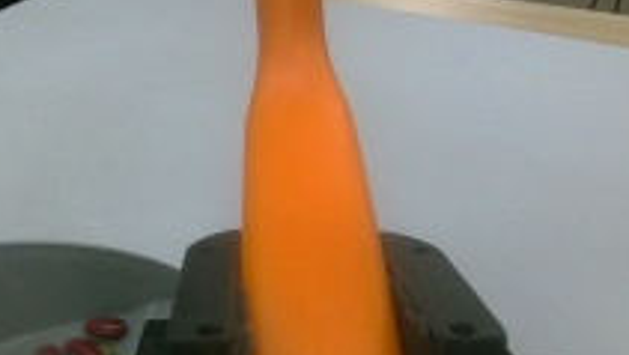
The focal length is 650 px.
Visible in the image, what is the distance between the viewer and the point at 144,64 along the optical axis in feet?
1.28

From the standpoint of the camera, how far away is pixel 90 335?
20.4cm

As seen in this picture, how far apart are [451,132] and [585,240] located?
86 mm

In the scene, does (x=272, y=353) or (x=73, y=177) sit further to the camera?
(x=73, y=177)

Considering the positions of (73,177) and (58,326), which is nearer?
(58,326)

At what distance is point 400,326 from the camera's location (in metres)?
0.09

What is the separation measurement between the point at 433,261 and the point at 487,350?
0.03 metres

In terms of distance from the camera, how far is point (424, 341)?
0.260 ft

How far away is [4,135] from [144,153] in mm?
82

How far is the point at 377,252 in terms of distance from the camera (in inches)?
4.04

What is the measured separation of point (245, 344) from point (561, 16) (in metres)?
0.44

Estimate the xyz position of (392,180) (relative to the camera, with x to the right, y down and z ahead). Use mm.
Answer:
(32, 2, 281)

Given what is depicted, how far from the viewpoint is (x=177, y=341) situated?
7.4cm

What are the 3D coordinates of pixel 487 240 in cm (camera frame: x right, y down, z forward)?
(6.4, 2.4, 24.7)

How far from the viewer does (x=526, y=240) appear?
24.7 centimetres

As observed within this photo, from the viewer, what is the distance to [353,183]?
0.12 m

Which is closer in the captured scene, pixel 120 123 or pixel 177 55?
pixel 120 123

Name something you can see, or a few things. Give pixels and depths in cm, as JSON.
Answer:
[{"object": "brush handle", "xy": [320, 293], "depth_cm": 9.1}]
